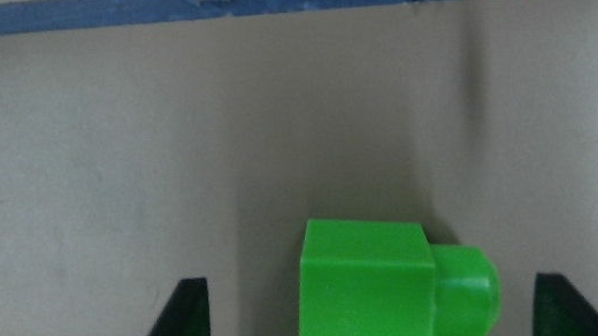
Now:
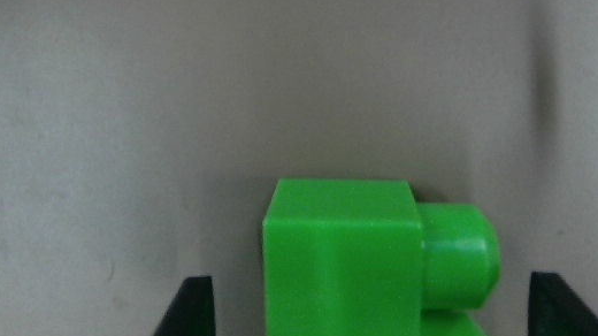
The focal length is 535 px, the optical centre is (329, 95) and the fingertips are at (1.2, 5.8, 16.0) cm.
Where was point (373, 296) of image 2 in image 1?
[393, 326]
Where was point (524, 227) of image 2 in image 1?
[522, 265]
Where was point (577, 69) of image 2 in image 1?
[569, 131]
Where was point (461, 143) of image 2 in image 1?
[467, 191]
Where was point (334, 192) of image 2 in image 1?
[357, 233]
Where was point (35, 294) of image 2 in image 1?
[85, 317]
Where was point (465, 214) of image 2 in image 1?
[471, 256]
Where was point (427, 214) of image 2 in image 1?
[438, 255]
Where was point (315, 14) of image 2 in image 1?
[344, 78]
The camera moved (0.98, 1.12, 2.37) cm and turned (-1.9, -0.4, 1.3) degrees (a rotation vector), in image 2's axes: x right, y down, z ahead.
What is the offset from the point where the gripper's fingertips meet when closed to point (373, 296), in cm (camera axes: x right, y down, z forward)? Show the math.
Match in image 1: (393, 326)
Lens distortion: small
With the camera's turn undone = (393, 326) rotated by (1.9, 0.4, -1.3) degrees = (401, 304)
Parallax in x = 401 - 373 = 28 px
Pixels from centre = 401 - 329 = 72 px
Depth = (focal length * move right - pixels from centre * move ahead) / parallax = (535 * 0.98 - 72 * 2.37) / 28 = (524.3 - 170.64) / 28 = 353.66 / 28 = 12.6 cm
Right of the camera = (x - centre x) * depth / focal length = (373 - 329) * 12.6 / 535 = 1.0 cm
Down from the camera = (y - centre y) * depth / focal length = (296 - 95) * 12.6 / 535 = 4.7 cm
Offset = (right, down, depth) - fingertips = (1.0, 4.7, 12.6) - (1.2, 5.8, 16.0) = (-0.2, -1.1, -3.4) cm
Would closing now pinch that exact spot? maybe
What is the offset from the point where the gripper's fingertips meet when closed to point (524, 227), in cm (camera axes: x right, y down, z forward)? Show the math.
Match in image 1: (522, 265)
Lens distortion: small
With the camera's turn undone = (522, 265) rotated by (1.9, 0.4, -1.3) degrees = (528, 242)
Parallax in y = 242 - 227 = 15 px
Pixels from centre = 242 - 95 = 147 px
Depth = (focal length * move down - pixels from centre * move ahead) / parallax = (535 * 1.12 - 147 * 2.37) / 15 = (599.2 - 348.39) / 15 = 250.81 / 15 = 16.7 cm
Right of the camera = (x - centre x) * depth / focal length = (524 - 329) * 16.7 / 535 = 6.1 cm
Down from the camera = (y - centre y) * depth / focal length = (227 - 95) * 16.7 / 535 = 4.1 cm
Offset = (right, down, depth) - fingertips = (6.1, 4.1, 16.7) - (1.2, 5.8, 16.0) = (4.9, -1.7, 0.7) cm
Would closing now pinch that exact spot? maybe
